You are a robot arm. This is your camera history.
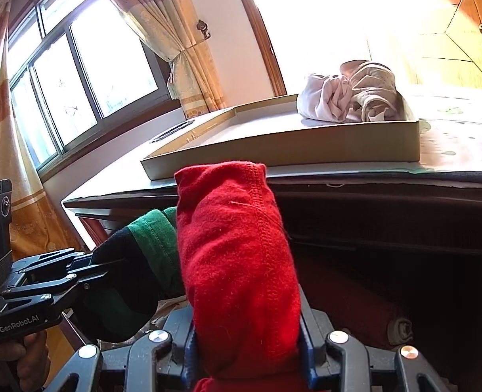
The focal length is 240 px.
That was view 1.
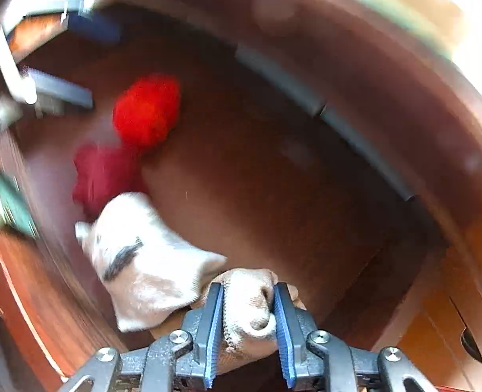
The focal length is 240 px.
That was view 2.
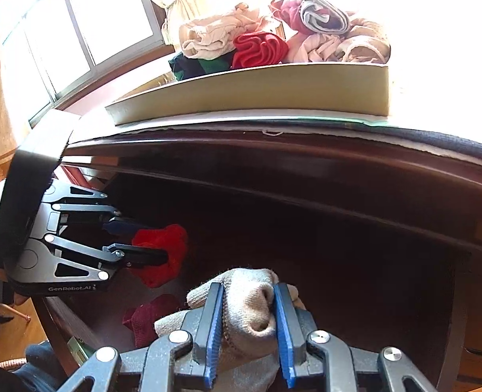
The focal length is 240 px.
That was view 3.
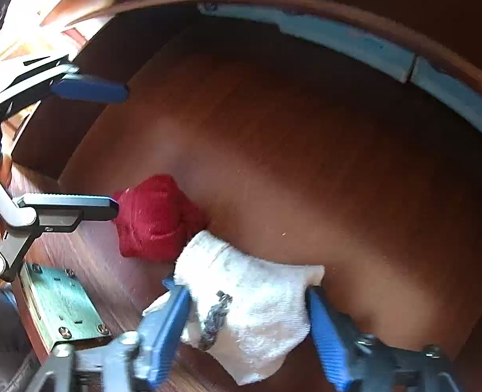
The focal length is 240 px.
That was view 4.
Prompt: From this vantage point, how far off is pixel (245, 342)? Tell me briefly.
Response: Depth: 3.4 in.

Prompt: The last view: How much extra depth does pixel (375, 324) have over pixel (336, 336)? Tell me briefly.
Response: Pixel (375, 324) is 1.1 in farther back.

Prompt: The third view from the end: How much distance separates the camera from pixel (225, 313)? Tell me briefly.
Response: Depth: 3.7 in.

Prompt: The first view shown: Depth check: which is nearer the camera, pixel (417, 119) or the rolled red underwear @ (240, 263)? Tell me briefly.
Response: the rolled red underwear @ (240, 263)

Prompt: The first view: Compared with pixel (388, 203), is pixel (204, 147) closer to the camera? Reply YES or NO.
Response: NO

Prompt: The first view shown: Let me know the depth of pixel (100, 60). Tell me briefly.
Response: Depth: 49.8 in.

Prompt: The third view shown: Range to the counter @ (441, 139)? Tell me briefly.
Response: Around 3.2 in.

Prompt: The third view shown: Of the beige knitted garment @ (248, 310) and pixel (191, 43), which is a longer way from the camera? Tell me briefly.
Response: My answer is pixel (191, 43).

